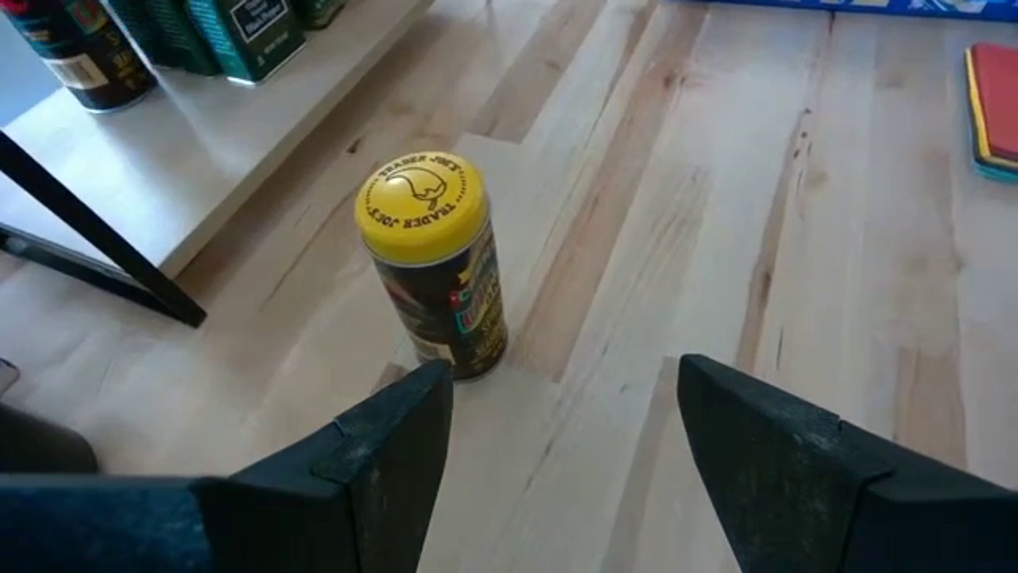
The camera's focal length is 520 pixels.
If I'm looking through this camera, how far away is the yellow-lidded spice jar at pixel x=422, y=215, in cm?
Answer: 17.7 centimetres
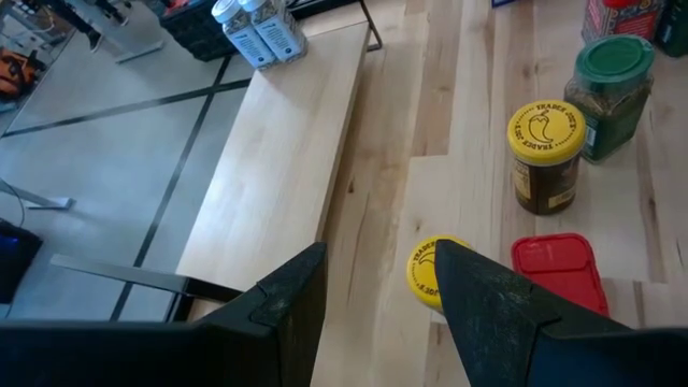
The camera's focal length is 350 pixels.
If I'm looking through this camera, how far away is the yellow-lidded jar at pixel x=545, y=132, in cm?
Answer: 24.0 centimetres
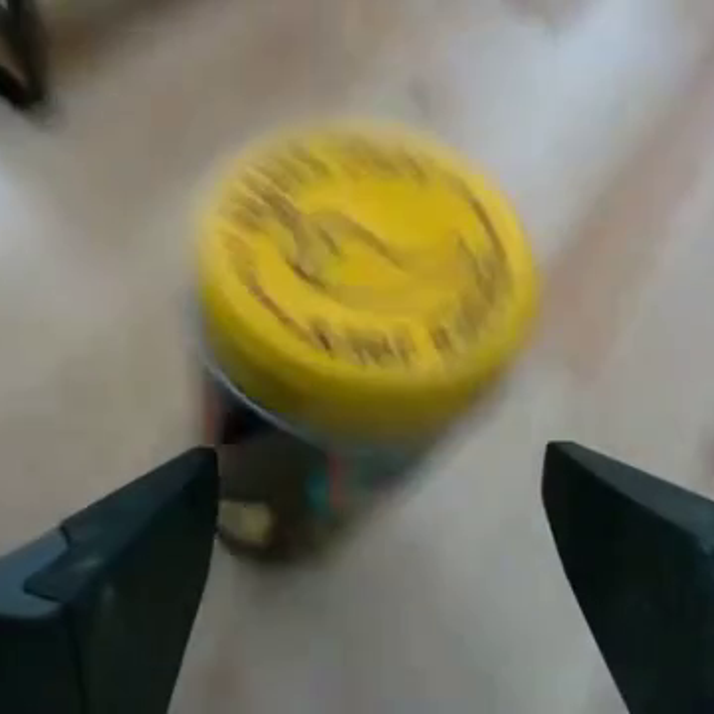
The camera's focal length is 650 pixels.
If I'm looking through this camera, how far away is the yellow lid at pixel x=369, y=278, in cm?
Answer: 8.9 centimetres
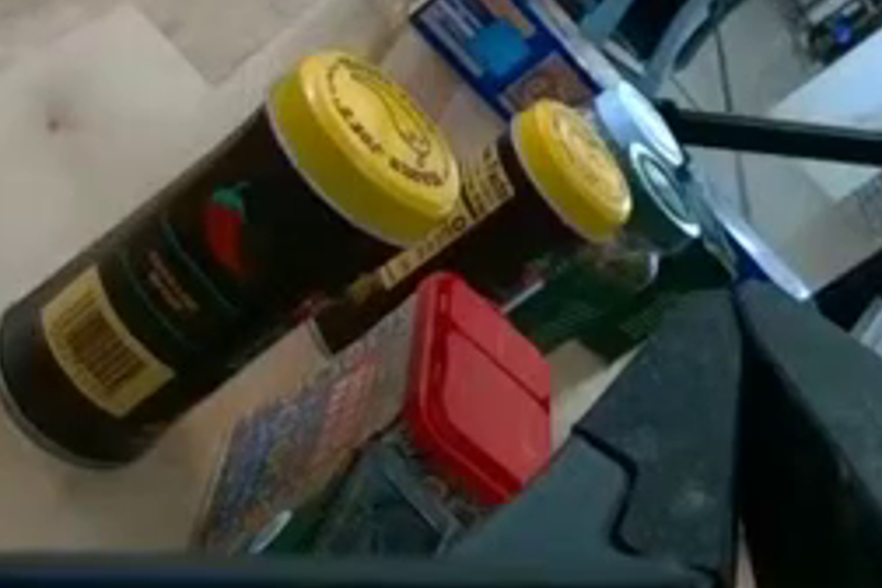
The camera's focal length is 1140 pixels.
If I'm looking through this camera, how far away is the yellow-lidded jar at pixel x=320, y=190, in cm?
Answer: 24.2 centimetres
